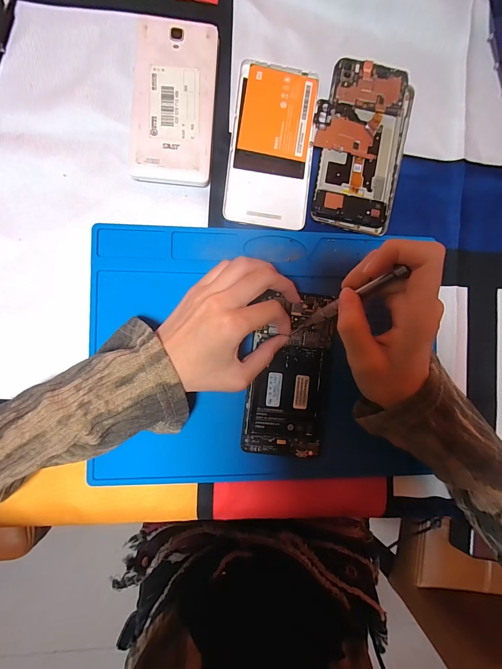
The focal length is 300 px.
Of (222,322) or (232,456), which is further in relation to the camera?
(232,456)

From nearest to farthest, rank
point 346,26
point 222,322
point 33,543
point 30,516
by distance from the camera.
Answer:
point 222,322
point 30,516
point 346,26
point 33,543

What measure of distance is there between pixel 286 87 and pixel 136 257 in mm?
212

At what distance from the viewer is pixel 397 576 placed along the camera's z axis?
656 millimetres

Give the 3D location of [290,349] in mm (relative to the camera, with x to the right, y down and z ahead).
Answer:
(36, 13, 274)

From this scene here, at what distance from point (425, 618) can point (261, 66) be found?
906mm

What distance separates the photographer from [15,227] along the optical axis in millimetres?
260

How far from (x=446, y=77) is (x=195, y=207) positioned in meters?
0.280

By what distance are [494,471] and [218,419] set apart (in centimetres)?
22.1

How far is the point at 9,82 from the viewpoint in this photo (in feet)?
0.860

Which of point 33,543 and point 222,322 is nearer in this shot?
point 222,322

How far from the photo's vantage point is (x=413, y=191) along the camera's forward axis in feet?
0.979

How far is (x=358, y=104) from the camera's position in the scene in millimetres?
281

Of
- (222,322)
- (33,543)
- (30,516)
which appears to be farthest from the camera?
(33,543)

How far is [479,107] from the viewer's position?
303 mm

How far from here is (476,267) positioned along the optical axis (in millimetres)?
297

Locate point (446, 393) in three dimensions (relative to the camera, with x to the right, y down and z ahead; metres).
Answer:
(0.151, 0.045, 0.232)

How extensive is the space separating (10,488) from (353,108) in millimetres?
433

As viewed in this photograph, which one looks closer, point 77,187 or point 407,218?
point 77,187

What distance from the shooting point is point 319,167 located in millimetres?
279

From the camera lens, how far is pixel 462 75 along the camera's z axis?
0.297 metres

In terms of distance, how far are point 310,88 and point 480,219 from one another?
0.208 m

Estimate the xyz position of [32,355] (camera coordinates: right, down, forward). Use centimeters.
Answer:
(-19.9, 1.9, 27.2)
